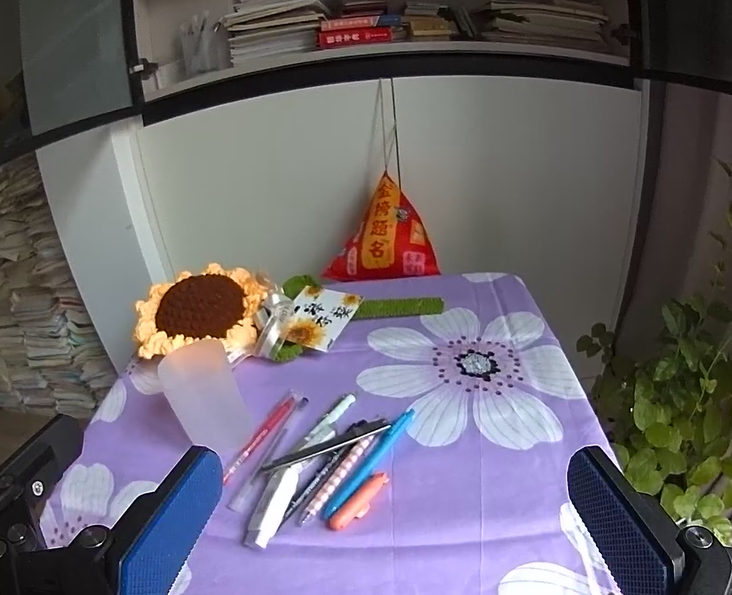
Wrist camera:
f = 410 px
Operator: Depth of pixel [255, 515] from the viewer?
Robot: Around 0.293 meters.
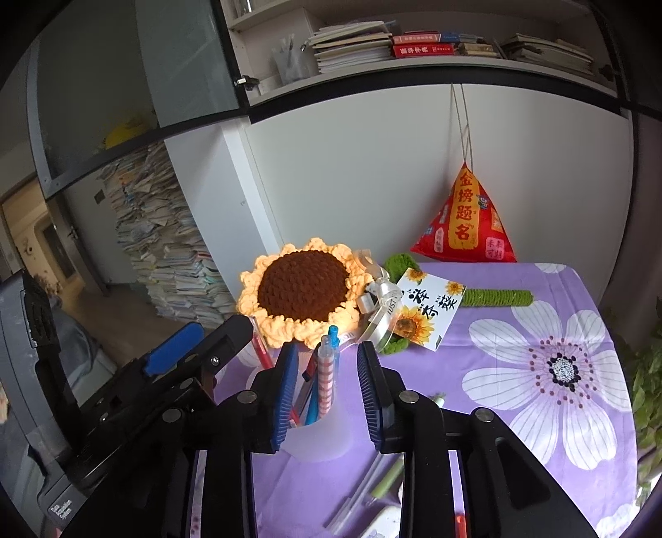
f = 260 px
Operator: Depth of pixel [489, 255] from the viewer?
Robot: Around 0.387 meters.
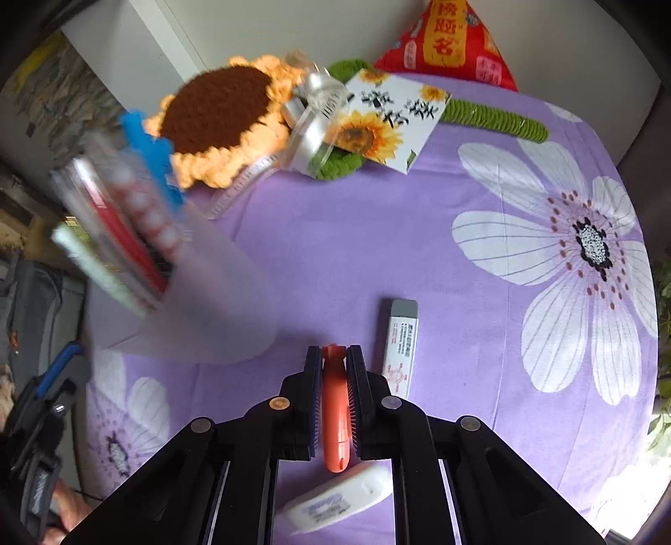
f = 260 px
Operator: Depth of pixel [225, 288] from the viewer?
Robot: Around 0.103 meters.
